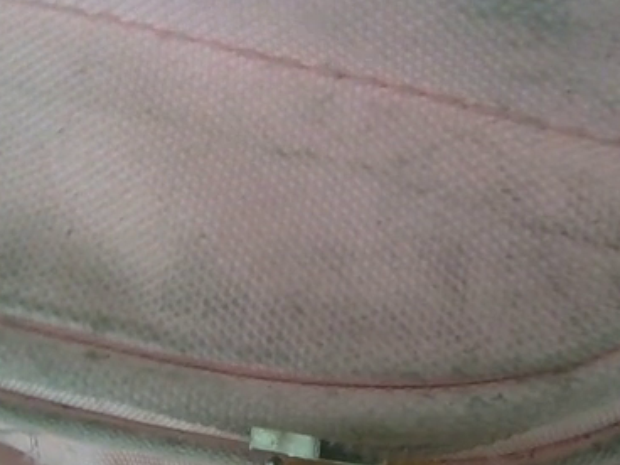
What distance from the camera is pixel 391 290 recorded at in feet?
0.312

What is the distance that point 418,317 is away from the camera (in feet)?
0.313

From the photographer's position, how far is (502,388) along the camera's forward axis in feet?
0.307

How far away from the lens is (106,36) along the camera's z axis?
0.106 meters

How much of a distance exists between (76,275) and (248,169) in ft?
0.103

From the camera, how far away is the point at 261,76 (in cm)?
10.2

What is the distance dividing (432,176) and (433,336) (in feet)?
0.076

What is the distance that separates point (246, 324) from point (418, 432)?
0.096 ft

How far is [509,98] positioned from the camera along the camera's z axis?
0.317ft

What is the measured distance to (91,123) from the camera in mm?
105

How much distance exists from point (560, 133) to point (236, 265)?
0.051 metres

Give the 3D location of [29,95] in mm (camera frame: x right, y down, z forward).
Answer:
(-44, -21, 107)

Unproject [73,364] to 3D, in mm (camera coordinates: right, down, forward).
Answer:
(-36, 20, 102)

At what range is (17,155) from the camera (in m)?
0.107

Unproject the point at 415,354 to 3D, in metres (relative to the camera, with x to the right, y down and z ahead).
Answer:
(0.015, 0.018, 0.096)

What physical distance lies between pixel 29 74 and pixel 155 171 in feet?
0.087

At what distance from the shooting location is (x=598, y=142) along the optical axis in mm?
94

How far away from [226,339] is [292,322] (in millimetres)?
10
